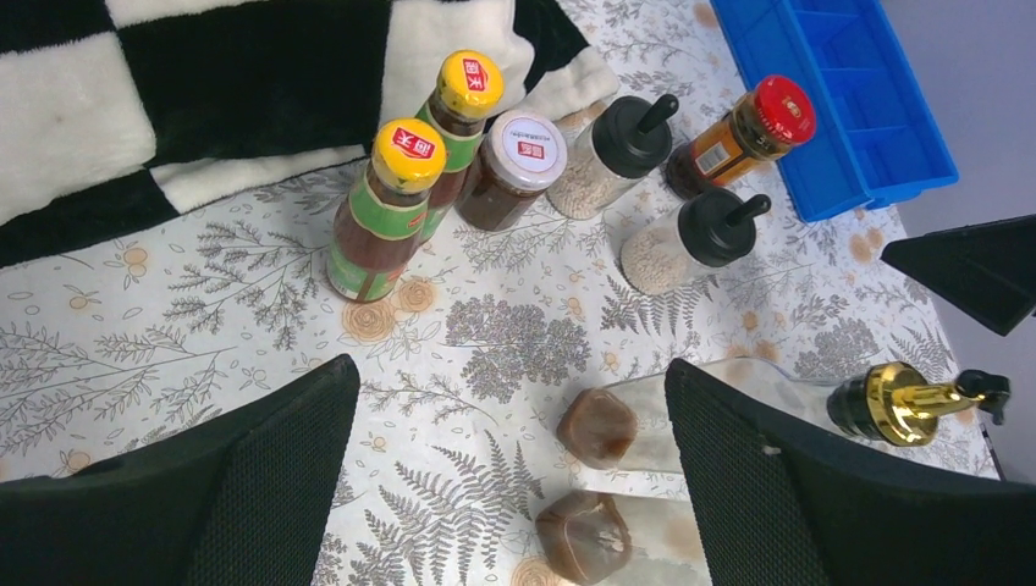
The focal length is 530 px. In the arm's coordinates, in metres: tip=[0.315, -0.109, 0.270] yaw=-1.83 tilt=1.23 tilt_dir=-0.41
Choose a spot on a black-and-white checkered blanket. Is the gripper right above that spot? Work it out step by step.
Black-and-white checkered blanket: at (181, 100)
Where the gripper would land: (373, 431)
Error right in the picture ≈ -0.136 m
Error up in the picture ≈ 0.168 m
Picture right, in the arm's axes = (cos(yaw), sin(yaw)) = (cos(-1.83), sin(-1.83)) = (-0.256, -0.967)
Picture up, in the arm's axes = (-sin(yaw), cos(yaw)) = (0.967, -0.256)
Move = error right · picture right + error up · picture up = -0.136 · (-0.256, -0.967) + 0.168 · (0.967, -0.256) = (0.197, 0.089) m
New position = tip + move = (0.315, -0.109) + (0.197, 0.089) = (0.512, -0.020) m
Distance to move = √(0.197² + 0.089²) = 0.216 m
Lined up (within 0.02 m)? 0.216 ≥ 0.02, so no
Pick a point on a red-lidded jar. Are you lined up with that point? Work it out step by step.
Red-lidded jar: at (767, 125)
Where the gripper would land: (373, 431)
Error right in the picture ≈ 0.281 m
Error up in the picture ≈ 0.249 m
Picture right, in the arm's axes = (cos(yaw), sin(yaw)) = (cos(-1.83), sin(-1.83)) = (-0.256, -0.967)
Picture up, in the arm's axes = (-sin(yaw), cos(yaw)) = (0.967, -0.256)
Move = error right · picture right + error up · picture up = 0.281 · (-0.256, -0.967) + 0.249 · (0.967, -0.256) = (0.169, -0.335) m
New position = tip + move = (0.315, -0.109) + (0.169, -0.335) = (0.484, -0.444) m
Distance to move = √(0.169² + (-0.335)²) = 0.375 m
Lined up (within 0.02 m)? 0.375 ≥ 0.02, so no
